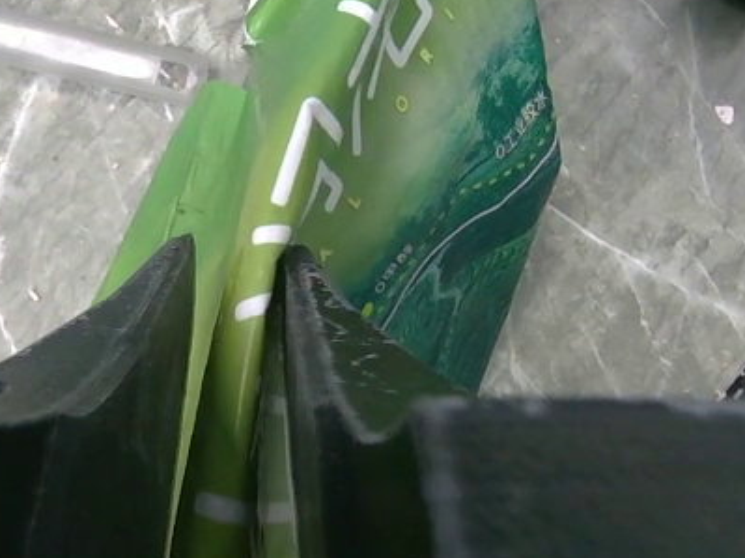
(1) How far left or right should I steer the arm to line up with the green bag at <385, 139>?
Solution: right 33 mm
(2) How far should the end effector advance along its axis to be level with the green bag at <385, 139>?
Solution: 35 mm
